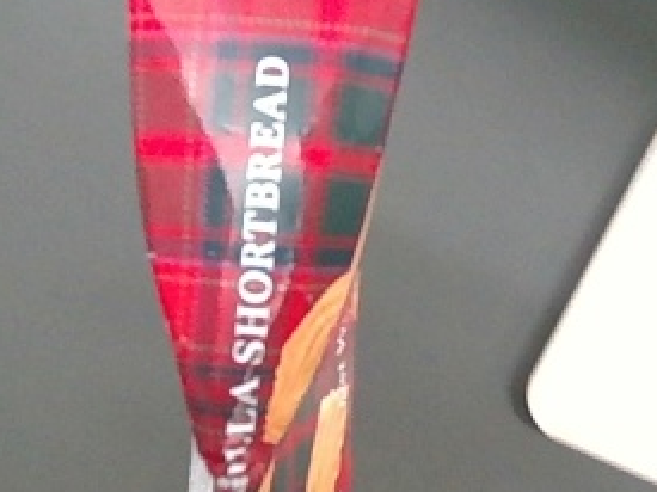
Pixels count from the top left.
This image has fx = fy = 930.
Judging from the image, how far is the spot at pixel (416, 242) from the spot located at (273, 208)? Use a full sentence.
The 3D distance between the spot at pixel (416, 242) and the spot located at (273, 208) comes to 0.521m.
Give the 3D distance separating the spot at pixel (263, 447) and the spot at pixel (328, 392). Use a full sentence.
Measured in 3D, the distance from the spot at pixel (263, 447) to the spot at pixel (328, 392) is 0.018m.
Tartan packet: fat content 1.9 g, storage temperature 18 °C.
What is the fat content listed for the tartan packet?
1.9 g
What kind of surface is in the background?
A plain grey surface
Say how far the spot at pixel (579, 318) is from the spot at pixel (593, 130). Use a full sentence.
Measured point to point, the spot at pixel (579, 318) and the spot at pixel (593, 130) are 0.134m apart.
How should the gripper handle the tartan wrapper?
Grip it gently so that whatever may be inside isn't crushed or broken.
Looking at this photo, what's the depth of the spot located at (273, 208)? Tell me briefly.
The camera depth at the spot located at (273, 208) is 0.132m.
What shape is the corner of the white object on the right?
The corner of the white object is rounded.
